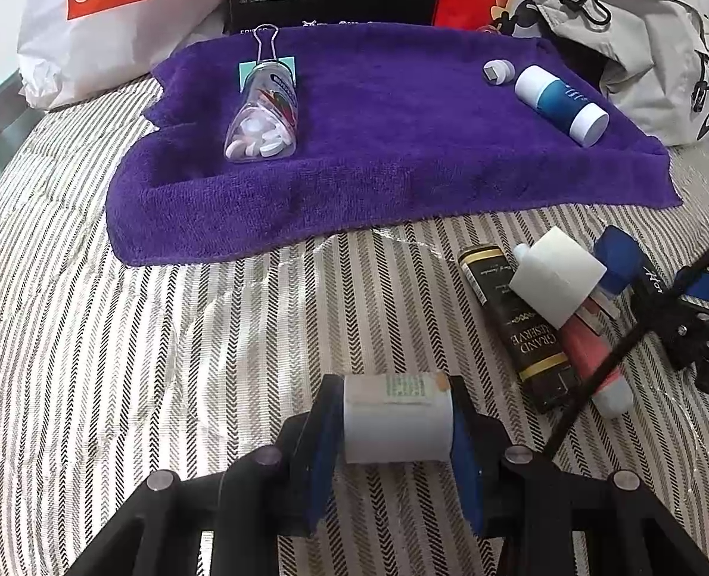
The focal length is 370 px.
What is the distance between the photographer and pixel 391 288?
15.1cm

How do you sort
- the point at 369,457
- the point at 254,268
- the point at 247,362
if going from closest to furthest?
the point at 369,457 < the point at 247,362 < the point at 254,268

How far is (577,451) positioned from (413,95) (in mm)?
245

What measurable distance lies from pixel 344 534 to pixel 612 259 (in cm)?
14.7

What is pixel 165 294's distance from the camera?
146 mm

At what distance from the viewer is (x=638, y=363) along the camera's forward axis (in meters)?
0.13

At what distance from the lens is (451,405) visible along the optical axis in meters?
0.09

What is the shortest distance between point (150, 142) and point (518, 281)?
174 mm

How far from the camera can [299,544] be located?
0.10 metres

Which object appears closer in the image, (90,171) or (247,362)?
(247,362)

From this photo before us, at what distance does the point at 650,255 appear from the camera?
172 millimetres

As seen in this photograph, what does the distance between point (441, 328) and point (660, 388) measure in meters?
0.12

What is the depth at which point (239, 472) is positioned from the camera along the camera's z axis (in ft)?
0.23

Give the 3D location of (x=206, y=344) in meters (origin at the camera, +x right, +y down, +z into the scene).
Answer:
(-0.058, 0.022, 0.134)

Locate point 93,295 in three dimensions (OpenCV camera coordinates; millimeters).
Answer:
(-127, 3, 144)

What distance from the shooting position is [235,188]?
133mm

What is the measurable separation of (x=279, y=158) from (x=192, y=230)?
0.233ft

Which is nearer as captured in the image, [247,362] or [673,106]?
[247,362]

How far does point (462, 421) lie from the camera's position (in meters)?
0.09

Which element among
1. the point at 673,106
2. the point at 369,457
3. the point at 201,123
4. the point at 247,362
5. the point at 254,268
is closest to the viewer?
the point at 369,457

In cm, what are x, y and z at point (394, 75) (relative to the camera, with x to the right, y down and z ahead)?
(2.8, -17.0, 25.7)

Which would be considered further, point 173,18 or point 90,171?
point 173,18

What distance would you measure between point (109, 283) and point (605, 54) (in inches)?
15.90
